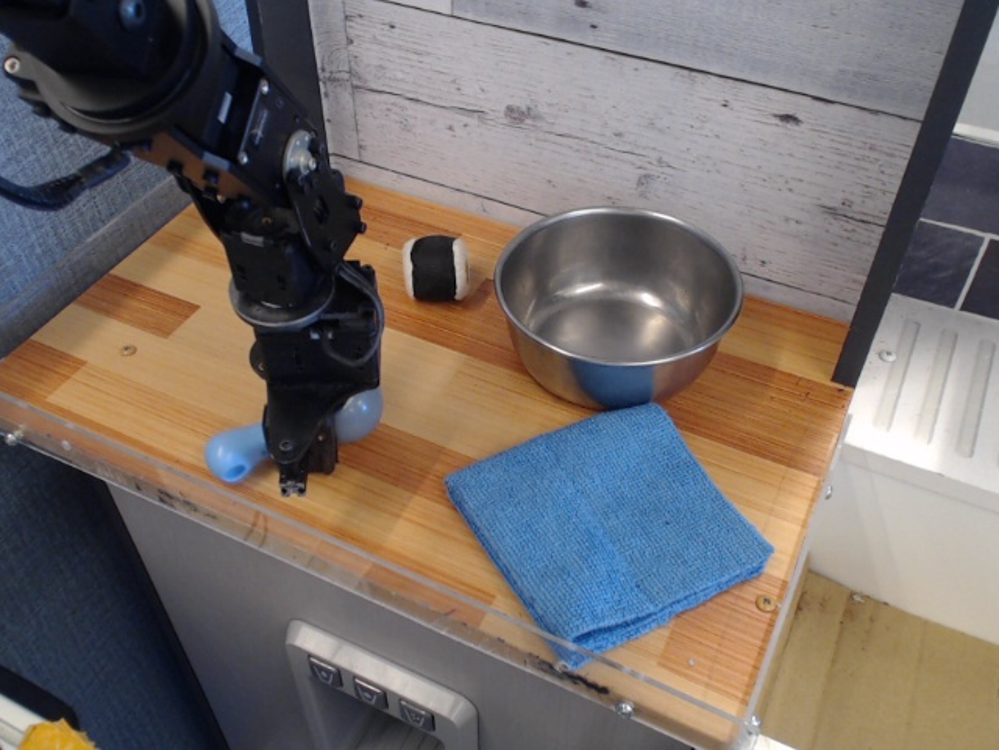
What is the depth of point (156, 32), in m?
0.226
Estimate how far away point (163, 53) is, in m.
0.228
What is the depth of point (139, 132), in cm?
23.4
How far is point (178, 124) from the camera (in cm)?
23.8
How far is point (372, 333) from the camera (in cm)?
36.9
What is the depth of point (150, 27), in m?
0.223
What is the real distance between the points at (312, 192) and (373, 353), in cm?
8.3
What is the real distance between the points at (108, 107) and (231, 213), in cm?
10.8
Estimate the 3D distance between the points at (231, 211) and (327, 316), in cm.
5.1
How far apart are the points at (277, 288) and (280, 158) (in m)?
0.064
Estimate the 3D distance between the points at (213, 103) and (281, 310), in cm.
10.4
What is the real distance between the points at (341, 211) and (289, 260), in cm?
2.7
